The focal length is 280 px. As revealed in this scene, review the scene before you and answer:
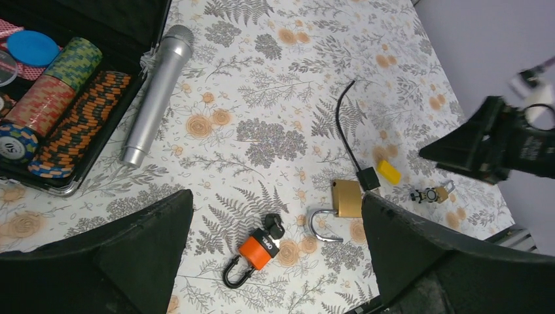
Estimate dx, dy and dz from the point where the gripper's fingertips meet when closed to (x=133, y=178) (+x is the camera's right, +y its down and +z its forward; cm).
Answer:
(-19.2, 0.7, 22.5)

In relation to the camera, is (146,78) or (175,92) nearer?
(146,78)

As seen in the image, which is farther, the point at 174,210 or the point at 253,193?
the point at 253,193

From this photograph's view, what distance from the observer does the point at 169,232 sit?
11.7 cm

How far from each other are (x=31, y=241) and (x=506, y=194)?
0.969m

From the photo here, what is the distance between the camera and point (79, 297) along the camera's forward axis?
66 millimetres

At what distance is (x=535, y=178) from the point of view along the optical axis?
26.94 inches

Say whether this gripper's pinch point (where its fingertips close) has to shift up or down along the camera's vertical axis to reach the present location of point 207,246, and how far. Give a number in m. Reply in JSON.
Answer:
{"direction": "down", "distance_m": 0.101}

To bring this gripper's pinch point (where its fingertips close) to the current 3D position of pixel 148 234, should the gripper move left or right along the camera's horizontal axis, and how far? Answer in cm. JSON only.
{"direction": "left", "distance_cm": 4.4}

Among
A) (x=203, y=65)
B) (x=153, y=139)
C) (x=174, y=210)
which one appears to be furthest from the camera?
(x=203, y=65)

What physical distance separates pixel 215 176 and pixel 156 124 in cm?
11.1

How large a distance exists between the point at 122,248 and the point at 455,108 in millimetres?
879

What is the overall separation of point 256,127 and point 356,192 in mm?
210

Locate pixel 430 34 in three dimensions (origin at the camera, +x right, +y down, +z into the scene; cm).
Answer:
(46.5, -38.2, 85.1)

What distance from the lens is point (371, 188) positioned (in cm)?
51.9

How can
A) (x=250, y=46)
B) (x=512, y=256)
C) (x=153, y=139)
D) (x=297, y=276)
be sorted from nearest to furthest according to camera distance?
(x=512, y=256) < (x=153, y=139) < (x=297, y=276) < (x=250, y=46)

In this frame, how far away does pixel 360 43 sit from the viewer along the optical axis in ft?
2.233

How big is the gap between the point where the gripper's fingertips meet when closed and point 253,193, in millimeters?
293

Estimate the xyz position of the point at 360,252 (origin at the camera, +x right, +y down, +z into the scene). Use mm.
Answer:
(140, 159, 484)

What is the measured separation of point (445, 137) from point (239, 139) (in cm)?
30.8

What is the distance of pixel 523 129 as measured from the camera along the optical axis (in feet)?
1.153

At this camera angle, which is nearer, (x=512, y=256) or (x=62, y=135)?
(x=512, y=256)

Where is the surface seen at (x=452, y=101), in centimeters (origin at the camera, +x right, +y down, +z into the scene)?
(47.9, -16.1, 76.9)

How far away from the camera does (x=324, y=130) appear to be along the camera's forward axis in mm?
541

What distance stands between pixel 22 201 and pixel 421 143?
71.4cm

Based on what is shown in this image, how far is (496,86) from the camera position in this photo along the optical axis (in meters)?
0.726

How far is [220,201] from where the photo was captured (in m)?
0.413
